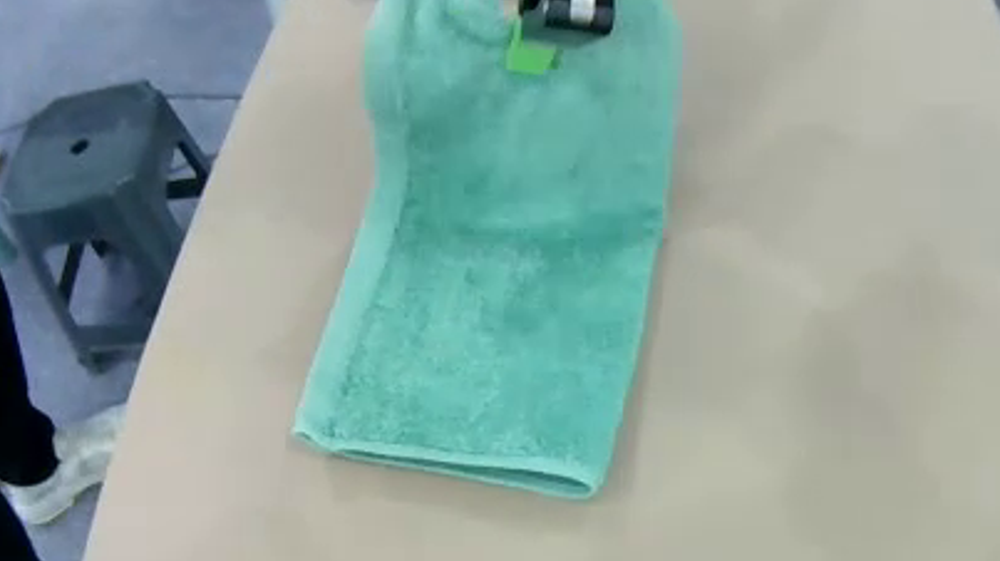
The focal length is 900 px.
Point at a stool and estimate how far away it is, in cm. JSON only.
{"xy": [90, 182], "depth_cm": 120.5}
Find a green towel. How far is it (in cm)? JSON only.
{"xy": [487, 318], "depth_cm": 50.8}
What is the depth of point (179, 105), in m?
1.872
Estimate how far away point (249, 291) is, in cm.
52.6
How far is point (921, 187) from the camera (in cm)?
56.6
